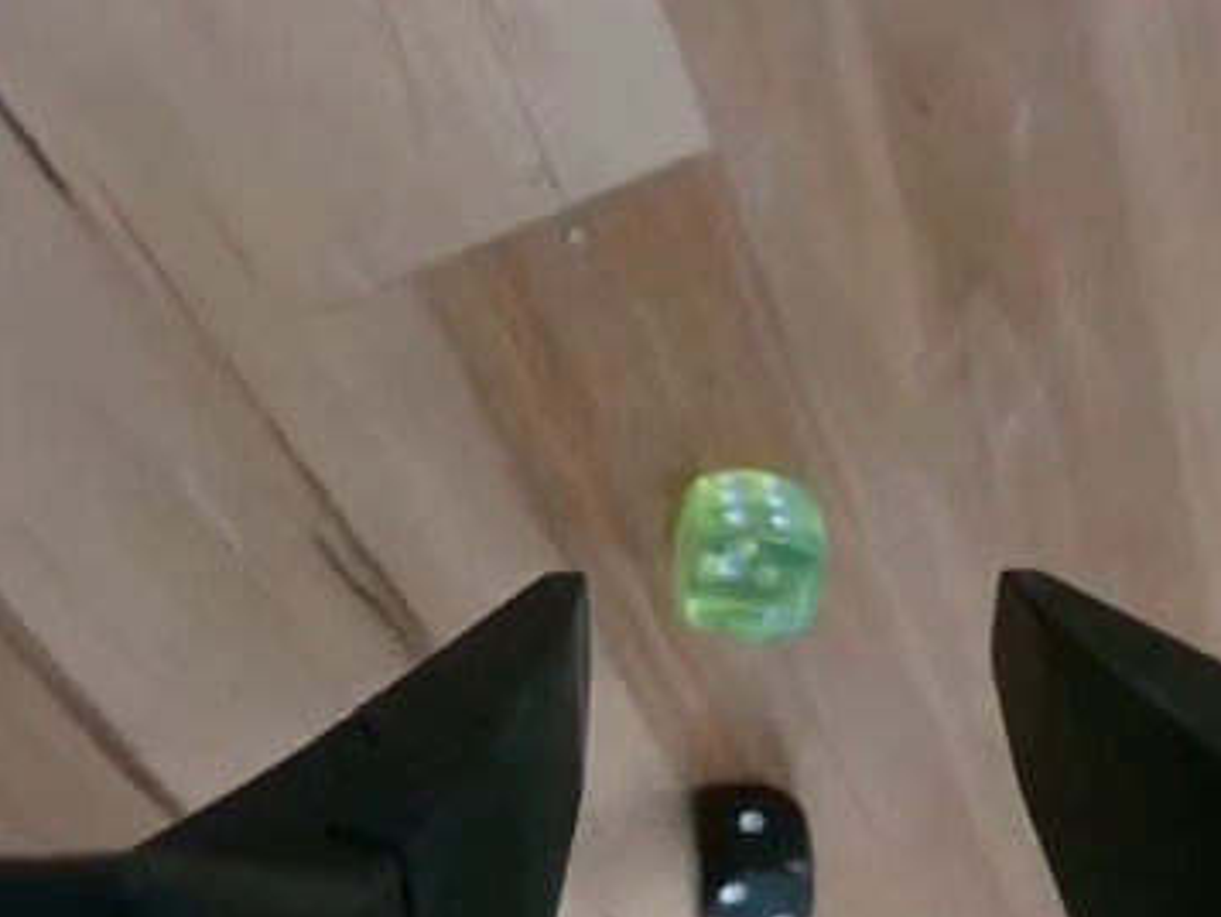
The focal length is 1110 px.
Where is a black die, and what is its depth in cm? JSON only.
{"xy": [750, 863], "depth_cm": 13.5}
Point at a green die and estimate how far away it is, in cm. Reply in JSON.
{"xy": [747, 556], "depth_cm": 11.8}
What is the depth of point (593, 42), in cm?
10.0
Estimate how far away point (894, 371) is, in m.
0.12
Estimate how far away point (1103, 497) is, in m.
0.13
